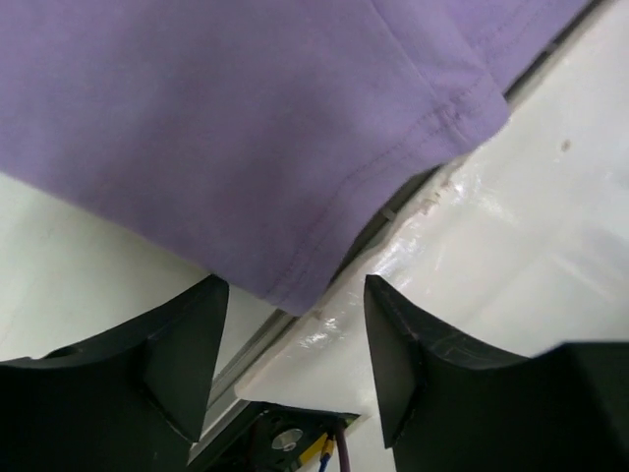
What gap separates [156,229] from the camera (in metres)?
0.119

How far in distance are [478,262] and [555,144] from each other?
0.219 ft

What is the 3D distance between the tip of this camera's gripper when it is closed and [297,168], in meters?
0.047

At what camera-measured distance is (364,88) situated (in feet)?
0.378

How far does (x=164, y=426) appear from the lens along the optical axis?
3.38 inches

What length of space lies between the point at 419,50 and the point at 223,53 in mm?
57

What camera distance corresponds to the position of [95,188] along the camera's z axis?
0.345 feet

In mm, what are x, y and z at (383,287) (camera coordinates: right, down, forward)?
(25, 15, 124)

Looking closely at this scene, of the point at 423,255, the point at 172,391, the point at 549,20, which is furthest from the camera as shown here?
the point at 423,255

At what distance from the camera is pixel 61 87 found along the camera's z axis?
8.9cm

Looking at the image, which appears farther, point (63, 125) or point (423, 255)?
point (423, 255)

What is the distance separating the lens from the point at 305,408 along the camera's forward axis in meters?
0.228

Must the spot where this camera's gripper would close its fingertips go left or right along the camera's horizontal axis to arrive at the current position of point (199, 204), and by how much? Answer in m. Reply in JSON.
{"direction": "left", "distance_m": 0.028}

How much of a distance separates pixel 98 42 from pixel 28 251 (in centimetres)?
6.1

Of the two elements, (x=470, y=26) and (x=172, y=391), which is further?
(x=470, y=26)

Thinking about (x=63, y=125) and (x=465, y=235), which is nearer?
(x=63, y=125)

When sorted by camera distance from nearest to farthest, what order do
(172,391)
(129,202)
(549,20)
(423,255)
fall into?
(172,391), (129,202), (549,20), (423,255)

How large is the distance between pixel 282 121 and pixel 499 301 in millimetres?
195

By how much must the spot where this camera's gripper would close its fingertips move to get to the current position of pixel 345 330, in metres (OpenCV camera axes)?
(0.024, 0.029, 0.043)

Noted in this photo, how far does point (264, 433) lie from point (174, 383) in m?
0.155

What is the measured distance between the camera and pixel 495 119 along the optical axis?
12.6 cm

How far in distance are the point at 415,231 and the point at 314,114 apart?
0.252ft

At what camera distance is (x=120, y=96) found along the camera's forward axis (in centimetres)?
9.5

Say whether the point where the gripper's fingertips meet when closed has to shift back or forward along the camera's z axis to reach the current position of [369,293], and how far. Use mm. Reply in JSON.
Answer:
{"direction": "back", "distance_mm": 24}

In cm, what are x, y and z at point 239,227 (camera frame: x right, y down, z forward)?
(-2.2, -0.4, 12.8)

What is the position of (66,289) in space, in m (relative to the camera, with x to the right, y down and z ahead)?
(-0.076, 0.016, 0.120)

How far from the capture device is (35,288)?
0.379 ft
